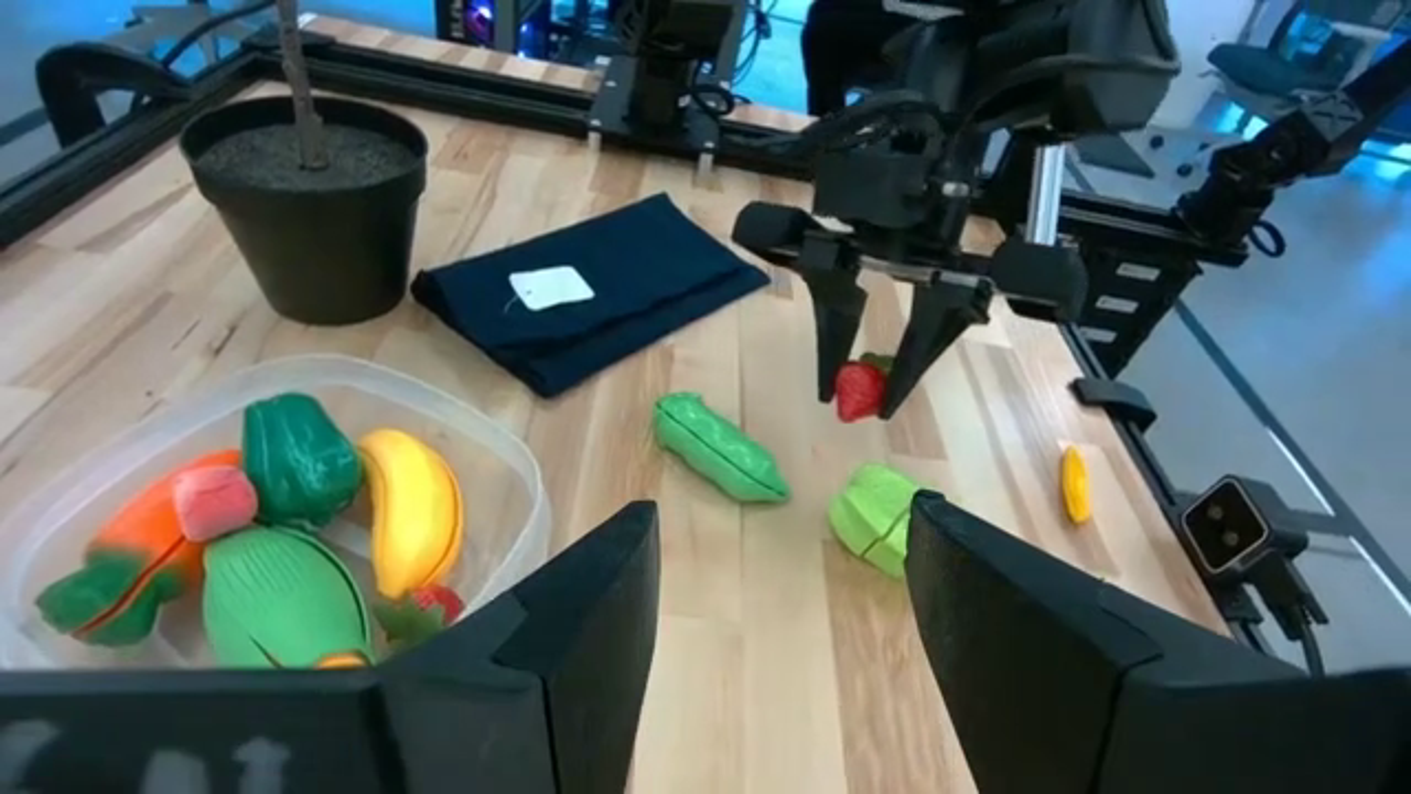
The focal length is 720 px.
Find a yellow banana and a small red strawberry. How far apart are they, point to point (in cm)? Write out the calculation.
Yellow banana: pixel (1074, 473), depth ≈ 44.7 cm
Small red strawberry: pixel (860, 384), depth ≈ 38.5 cm
Difference across the image ≈ 15.7 cm
Depth difference = 44.7 - 38.5 = 6.2 cm
Distance = sqrt(difference across the image^2 + depth difference^2) = sqrt(15.7^2 + 6.2^2) = 16.9 cm
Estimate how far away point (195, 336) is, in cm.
40.1
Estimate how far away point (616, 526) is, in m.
0.095
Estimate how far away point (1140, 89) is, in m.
0.305
